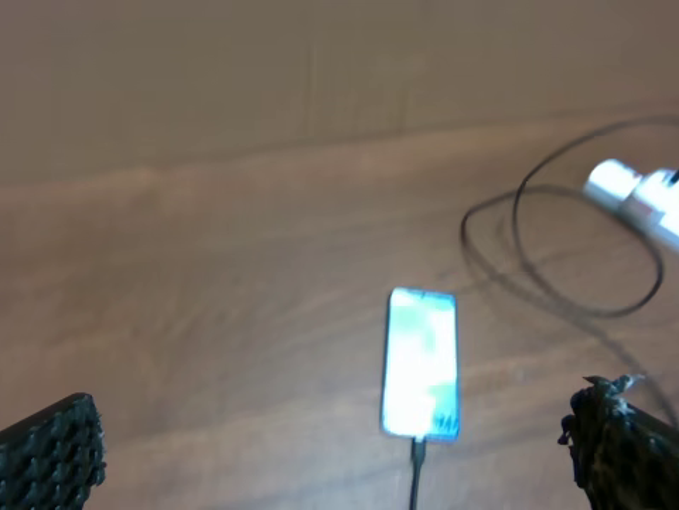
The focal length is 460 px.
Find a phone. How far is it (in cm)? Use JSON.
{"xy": [422, 394], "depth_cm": 46.1}
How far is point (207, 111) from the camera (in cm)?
60.4
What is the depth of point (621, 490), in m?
0.077
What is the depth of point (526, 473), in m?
0.429
